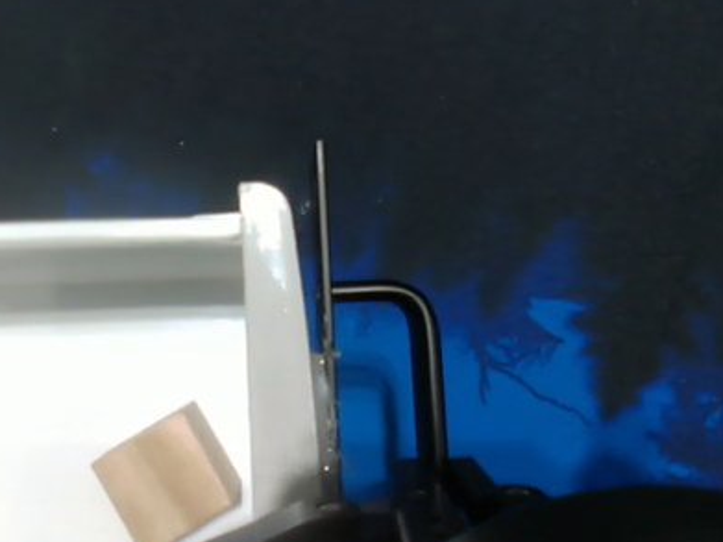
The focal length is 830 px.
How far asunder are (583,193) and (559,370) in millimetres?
79

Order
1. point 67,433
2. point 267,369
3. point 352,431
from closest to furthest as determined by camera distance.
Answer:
point 267,369
point 67,433
point 352,431

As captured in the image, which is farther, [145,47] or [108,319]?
[145,47]

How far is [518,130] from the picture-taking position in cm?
38.0

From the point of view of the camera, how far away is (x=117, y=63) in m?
0.371

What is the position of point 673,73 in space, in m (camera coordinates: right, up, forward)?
(0.139, 0.088, 0.388)

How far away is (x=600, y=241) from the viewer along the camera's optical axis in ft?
1.244

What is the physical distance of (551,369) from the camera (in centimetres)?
37.4

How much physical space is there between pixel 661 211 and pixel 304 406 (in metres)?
0.260

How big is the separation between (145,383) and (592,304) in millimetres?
207

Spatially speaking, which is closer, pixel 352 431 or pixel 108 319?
pixel 108 319

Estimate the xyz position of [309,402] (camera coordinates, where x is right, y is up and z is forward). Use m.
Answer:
(-0.011, -0.027, 0.171)

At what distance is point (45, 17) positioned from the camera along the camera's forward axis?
371 millimetres

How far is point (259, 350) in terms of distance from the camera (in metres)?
0.173

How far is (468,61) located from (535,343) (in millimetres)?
129

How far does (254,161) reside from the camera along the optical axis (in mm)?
372

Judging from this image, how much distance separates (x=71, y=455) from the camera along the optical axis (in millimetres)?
257

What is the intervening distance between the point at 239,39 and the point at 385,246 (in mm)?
114

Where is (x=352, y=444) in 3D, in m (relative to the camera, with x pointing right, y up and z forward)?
(-0.004, -0.076, 0.365)

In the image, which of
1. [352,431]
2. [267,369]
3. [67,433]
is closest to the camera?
[267,369]

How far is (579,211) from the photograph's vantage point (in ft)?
1.245

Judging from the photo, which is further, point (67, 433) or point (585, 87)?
point (585, 87)

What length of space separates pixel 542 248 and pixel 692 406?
0.094 m
